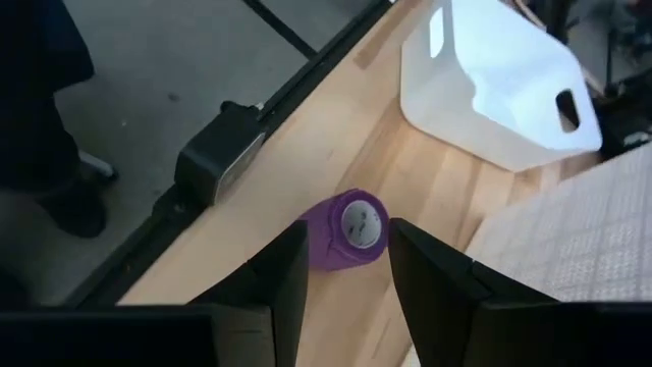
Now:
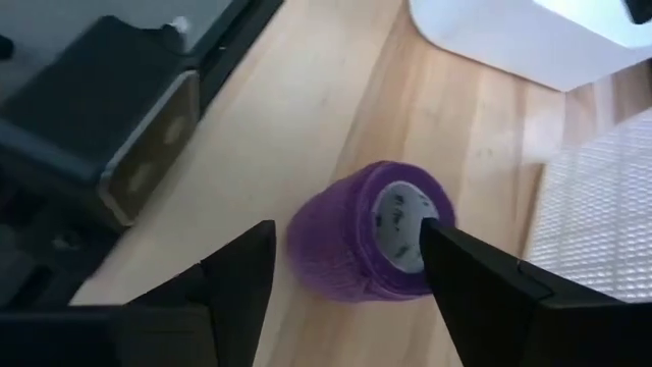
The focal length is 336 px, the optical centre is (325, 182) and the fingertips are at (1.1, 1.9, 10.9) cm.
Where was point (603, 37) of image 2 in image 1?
[529, 139]
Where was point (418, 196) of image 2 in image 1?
[373, 214]
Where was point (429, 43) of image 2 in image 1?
[410, 125]
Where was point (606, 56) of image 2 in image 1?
[535, 151]
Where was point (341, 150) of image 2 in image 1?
[338, 184]
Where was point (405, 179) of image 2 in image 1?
[366, 200]
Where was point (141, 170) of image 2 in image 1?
[231, 175]
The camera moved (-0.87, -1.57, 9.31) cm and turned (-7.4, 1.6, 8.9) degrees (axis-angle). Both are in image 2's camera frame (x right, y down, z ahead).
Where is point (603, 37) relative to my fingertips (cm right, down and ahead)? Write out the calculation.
Match in image 1: (529, 139)
Lens distortion: small
With the camera's turn undone = (529, 139) rotated by (7.4, -1.6, -8.9) degrees = (510, 64)
Shift in x = 510 - 603 = -93 px
Pixels from centre = 510 - 325 = 185 px
Depth = (focal length * move right - pixels from centre * move ahead) / shift = (336 * (-0.87) - 185 * 9.31) / (-93) = (-292.32 - 1722.35) / (-93) = -2014.67 / (-93) = 21.7 cm
Right of the camera ≈ 18.3 cm
Down from the camera ≈ -9.5 cm
Offset = (right, down, depth) - fingertips = (18.3, -9.5, 21.7) - (1.1, 1.9, 10.9) = (17.2, -11.4, 10.8) cm
Between the fingers? no
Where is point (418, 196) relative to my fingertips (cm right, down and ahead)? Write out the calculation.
Match in image 1: (373, 214)
Lens distortion: small
With the camera's turn undone = (373, 214) rotated by (7.4, -1.6, -8.9) degrees = (364, 164)
Shift in x = 364 - 418 = -54 px
Pixels from centre = 364 - 325 = 39 px
Depth = (focal length * move right - pixels from centre * move ahead) / shift = (336 * (-0.87) - 39 * 9.31) / (-54) = (-292.32 - 363.09) / (-54) = -655.41 / (-54) = 12.1 cm
Right of the camera = (x - centre x) * depth / focal length = (418 - 325) * 12.1 / 336 = 3.3 cm
Down from the camera = (y - centre y) * depth / focal length = (196 - 182) * 12.1 / 336 = 0.5 cm
Offset = (right, down, depth) - fingertips = (3.3, 0.5, 12.1) - (1.1, 1.9, 10.9) = (2.2, -1.4, 1.2) cm
Between the fingers? no
